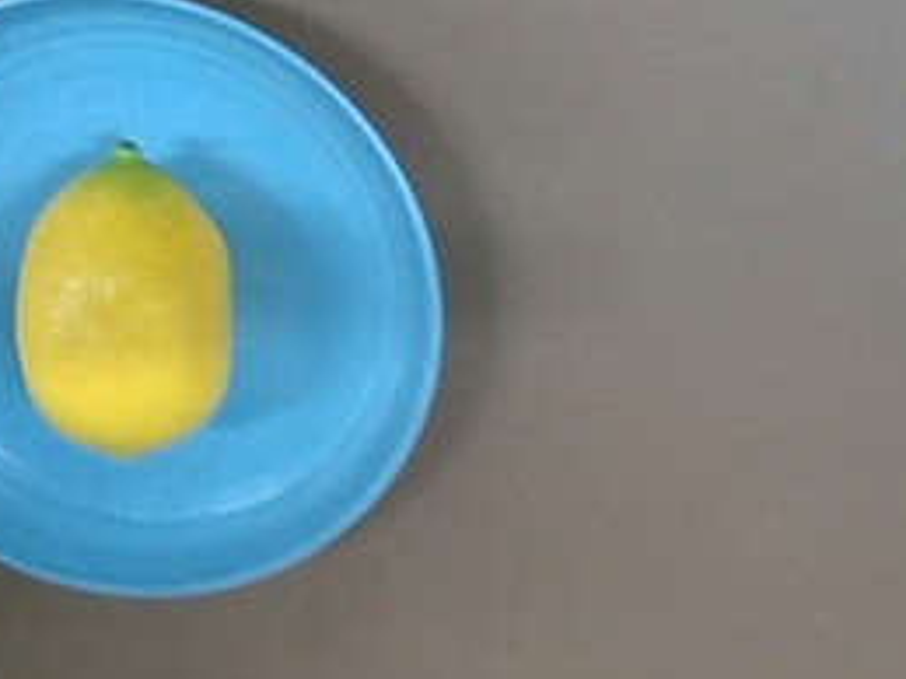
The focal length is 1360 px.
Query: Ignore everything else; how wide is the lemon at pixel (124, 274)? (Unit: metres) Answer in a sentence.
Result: The real width of the lemon at pixel (124, 274) is roughly 0.057 m.
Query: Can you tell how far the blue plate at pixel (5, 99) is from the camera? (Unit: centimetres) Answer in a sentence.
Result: The distance from the camera to the blue plate at pixel (5, 99) is 40.6 cm.
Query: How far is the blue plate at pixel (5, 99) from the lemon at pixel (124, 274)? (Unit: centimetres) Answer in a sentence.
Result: Going straight from the blue plate at pixel (5, 99) to the lemon at pixel (124, 274) covers 7.9 cm.
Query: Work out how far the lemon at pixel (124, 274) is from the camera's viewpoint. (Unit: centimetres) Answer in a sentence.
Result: The camera is separated from the lemon at pixel (124, 274) by 36.9 cm.
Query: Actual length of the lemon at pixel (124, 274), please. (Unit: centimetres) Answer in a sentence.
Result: End to end, the lemon at pixel (124, 274) spans about 8.9 cm.
